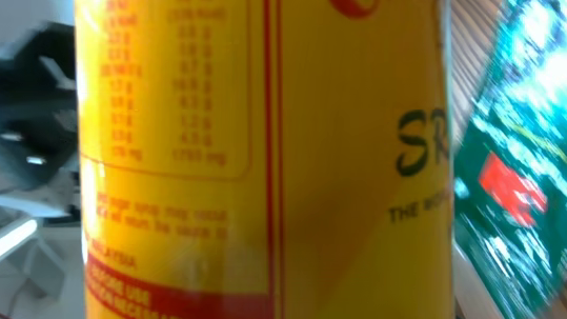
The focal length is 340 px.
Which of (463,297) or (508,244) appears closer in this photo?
(508,244)

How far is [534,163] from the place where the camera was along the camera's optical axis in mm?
224

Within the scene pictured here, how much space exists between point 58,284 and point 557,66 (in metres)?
3.386

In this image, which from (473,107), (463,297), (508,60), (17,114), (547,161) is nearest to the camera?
(17,114)

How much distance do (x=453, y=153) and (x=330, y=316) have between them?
302 millimetres

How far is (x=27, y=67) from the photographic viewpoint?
250mm

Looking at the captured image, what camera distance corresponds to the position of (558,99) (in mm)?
204

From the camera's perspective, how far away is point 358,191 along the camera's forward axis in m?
0.057

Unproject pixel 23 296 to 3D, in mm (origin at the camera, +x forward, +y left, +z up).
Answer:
(2635, 2055, -1082)

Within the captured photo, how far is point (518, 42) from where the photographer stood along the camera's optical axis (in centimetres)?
23.1

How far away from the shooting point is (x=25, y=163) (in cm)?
20.4

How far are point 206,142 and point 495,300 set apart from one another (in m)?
0.281

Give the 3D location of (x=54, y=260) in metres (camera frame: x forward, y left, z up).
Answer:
(2.763, 1.895, -0.835)

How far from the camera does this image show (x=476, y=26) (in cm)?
29.8

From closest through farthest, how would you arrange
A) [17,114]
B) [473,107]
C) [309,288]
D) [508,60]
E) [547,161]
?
[309,288]
[17,114]
[547,161]
[508,60]
[473,107]

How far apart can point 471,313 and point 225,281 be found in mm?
326

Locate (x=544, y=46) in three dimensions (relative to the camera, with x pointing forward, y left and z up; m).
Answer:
(0.211, -0.161, 0.069)

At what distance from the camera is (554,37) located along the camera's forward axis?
0.203 metres

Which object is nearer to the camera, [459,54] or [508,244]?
[508,244]

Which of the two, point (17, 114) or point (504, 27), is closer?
point (17, 114)

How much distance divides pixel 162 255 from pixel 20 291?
346.2cm

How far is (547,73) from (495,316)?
19.4 centimetres

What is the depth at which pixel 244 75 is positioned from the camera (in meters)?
0.054
